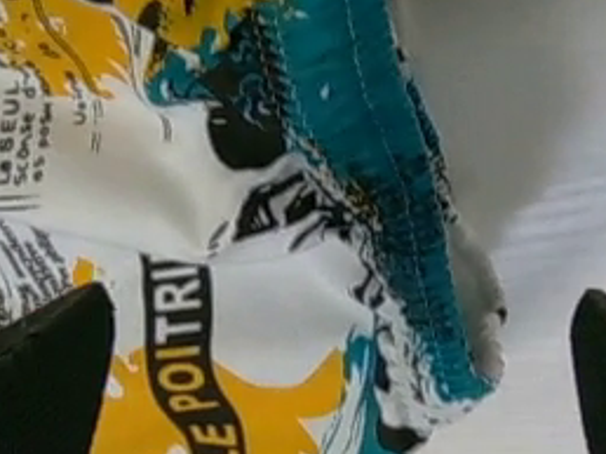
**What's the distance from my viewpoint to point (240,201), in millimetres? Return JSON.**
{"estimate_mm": 186}

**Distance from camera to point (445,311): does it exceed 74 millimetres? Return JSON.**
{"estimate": true}

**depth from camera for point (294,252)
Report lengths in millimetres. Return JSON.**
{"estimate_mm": 197}

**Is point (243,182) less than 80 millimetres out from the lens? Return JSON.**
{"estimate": false}

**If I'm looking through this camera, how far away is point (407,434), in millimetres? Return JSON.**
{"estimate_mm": 200}

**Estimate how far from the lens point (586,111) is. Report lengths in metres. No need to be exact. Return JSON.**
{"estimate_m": 0.21}

